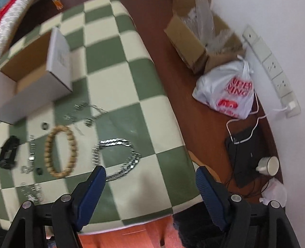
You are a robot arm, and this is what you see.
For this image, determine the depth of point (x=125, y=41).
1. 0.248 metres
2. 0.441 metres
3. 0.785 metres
1.
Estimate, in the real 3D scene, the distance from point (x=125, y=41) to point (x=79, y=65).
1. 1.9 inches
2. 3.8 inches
2.
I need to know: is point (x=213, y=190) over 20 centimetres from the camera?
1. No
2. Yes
1.
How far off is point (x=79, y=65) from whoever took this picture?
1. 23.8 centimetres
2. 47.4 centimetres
1.
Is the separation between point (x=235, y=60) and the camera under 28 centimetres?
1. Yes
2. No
2.
